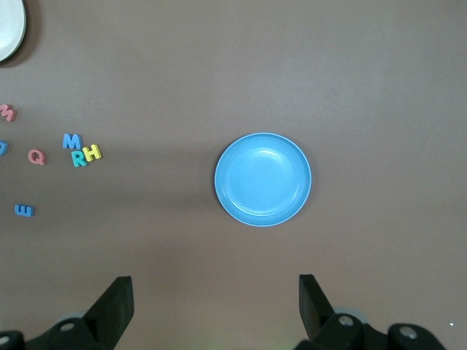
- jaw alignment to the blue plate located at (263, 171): Right: 75 millimeters / up: 19 millimeters
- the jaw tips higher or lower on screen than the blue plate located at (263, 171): Lower
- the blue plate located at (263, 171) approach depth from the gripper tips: 433 millimeters
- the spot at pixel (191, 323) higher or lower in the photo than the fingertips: Lower
